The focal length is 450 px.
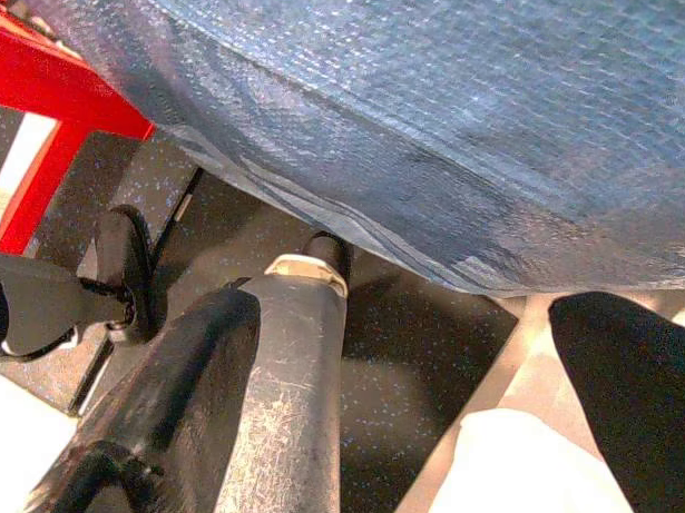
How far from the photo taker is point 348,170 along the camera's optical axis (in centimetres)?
16.3

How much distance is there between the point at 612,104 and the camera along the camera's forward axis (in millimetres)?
84

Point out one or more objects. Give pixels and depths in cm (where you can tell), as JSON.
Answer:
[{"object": "black wheel", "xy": [126, 269], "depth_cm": 58.8}, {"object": "silver post", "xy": [294, 368]}]

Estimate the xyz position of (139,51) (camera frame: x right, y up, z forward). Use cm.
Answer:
(-8.0, 8.1, 17.8)

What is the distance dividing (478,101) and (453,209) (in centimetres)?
5.8

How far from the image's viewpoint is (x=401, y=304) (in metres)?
0.622

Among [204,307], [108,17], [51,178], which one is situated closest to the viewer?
[204,307]

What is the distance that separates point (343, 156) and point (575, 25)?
8.8 centimetres

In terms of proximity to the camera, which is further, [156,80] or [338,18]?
[156,80]

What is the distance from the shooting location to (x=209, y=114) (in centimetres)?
19.3

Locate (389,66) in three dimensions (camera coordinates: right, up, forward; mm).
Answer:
(10, 41, 97)

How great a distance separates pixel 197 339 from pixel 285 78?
0.075 m

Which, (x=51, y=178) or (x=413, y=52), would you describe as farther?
(x=51, y=178)

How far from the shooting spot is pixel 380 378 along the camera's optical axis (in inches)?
25.23

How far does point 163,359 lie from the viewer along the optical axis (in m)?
0.067

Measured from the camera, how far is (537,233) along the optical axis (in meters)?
0.140

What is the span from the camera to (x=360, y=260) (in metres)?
0.611

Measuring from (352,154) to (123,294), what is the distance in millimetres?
516
